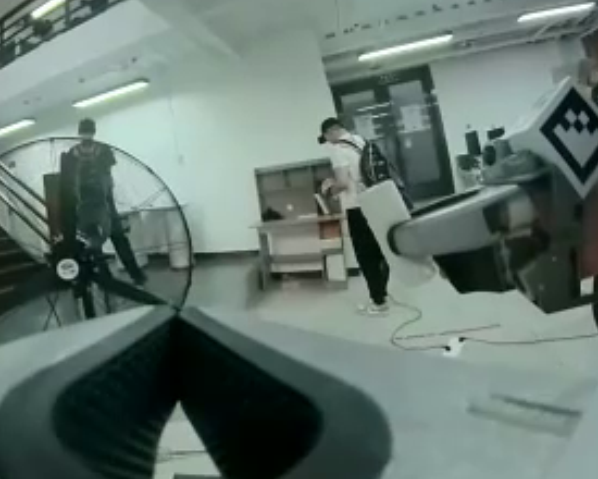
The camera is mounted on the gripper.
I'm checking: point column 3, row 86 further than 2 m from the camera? yes
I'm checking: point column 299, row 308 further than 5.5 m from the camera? no
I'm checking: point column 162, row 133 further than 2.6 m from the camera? yes
